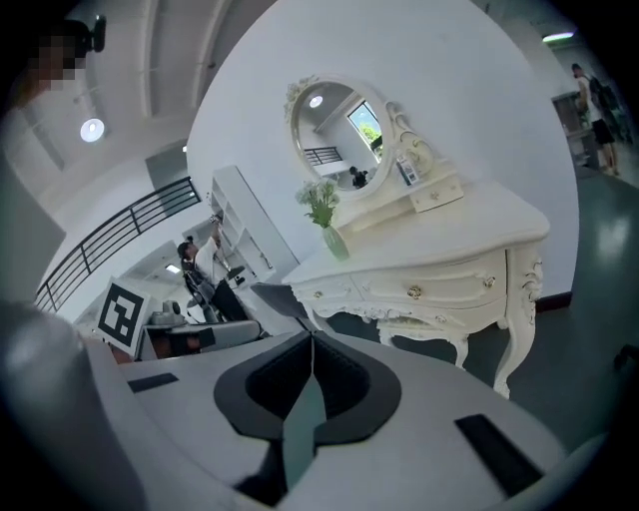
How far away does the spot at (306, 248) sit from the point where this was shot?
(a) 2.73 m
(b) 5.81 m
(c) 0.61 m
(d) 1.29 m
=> d
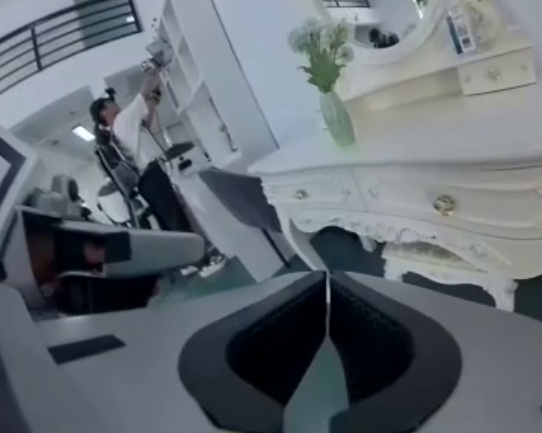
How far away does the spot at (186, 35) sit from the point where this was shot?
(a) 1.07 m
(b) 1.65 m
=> a
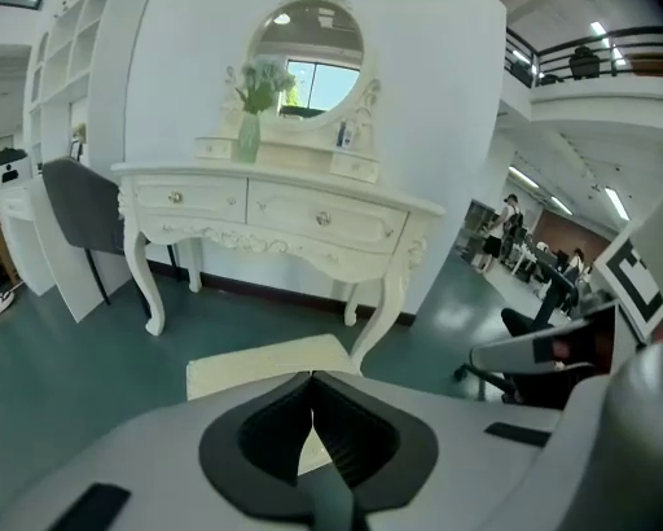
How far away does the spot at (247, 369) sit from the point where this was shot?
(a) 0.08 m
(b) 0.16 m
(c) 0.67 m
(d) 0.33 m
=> d
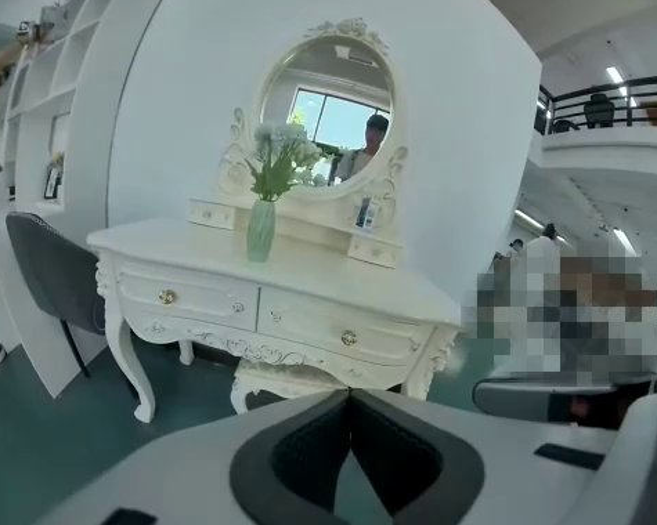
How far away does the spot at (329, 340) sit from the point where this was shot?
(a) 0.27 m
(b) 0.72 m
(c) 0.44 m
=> c
